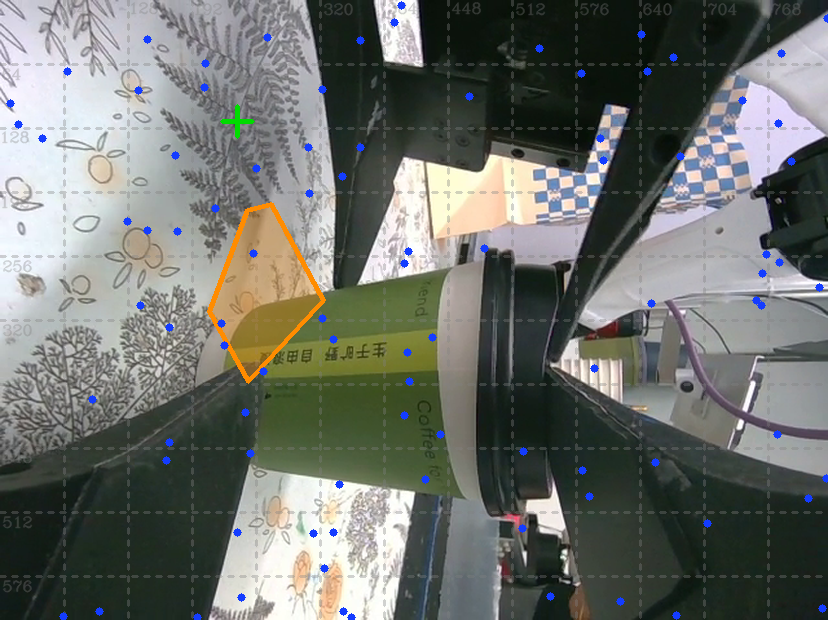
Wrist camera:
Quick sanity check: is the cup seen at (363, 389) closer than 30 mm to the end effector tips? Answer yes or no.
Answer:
Yes
